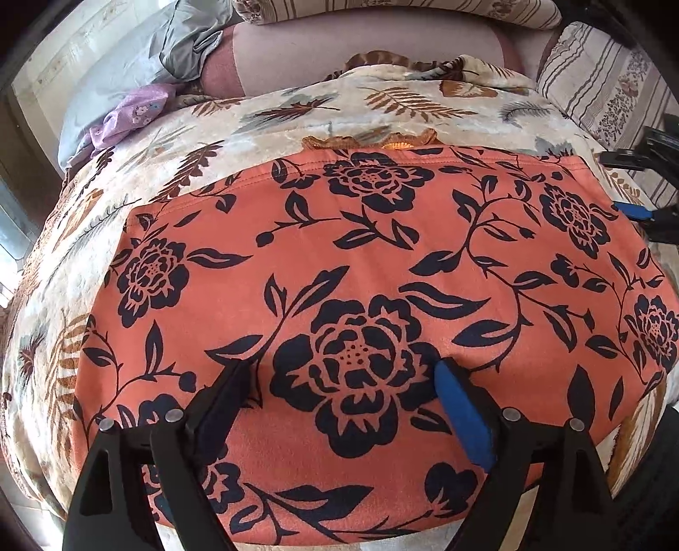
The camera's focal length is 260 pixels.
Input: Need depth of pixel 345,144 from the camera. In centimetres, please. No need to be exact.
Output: about 21 cm
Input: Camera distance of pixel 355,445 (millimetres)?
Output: about 86 mm
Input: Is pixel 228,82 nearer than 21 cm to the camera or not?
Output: no
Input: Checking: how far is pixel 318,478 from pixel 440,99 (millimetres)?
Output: about 462 mm
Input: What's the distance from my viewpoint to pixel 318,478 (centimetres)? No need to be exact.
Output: about 8 cm
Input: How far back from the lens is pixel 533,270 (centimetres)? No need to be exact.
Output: about 12 cm
